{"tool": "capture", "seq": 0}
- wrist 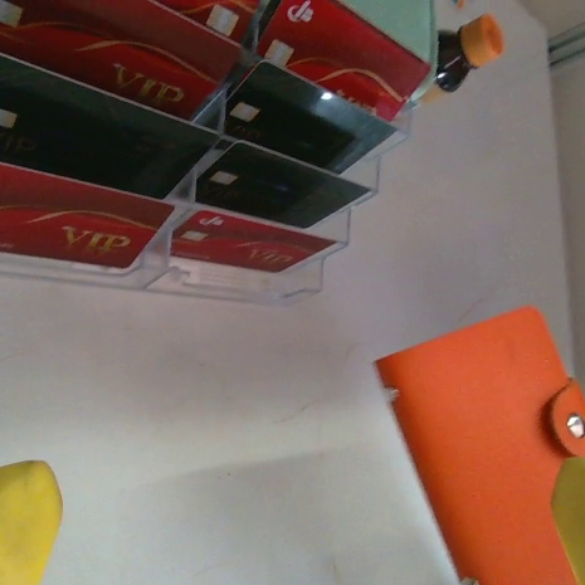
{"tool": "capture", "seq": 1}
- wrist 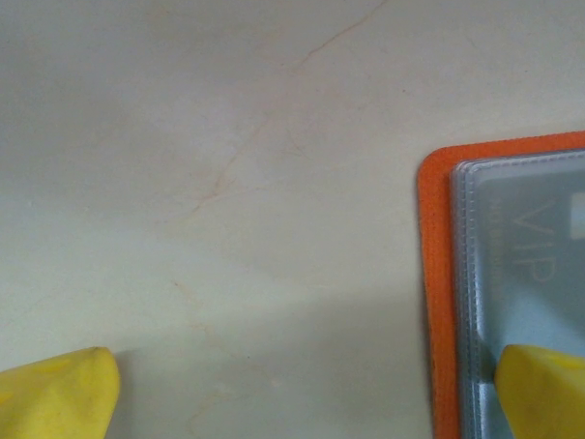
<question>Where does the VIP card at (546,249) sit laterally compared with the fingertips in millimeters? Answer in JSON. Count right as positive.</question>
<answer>{"right_mm": 57}</answer>
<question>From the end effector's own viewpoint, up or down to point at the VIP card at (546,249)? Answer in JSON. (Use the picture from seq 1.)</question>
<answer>{"result": "up"}</answer>
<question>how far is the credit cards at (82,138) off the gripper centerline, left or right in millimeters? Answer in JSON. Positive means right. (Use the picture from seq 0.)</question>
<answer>{"right_mm": -84}</answer>
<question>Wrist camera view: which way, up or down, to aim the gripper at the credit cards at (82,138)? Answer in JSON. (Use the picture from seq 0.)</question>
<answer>{"result": "up"}</answer>
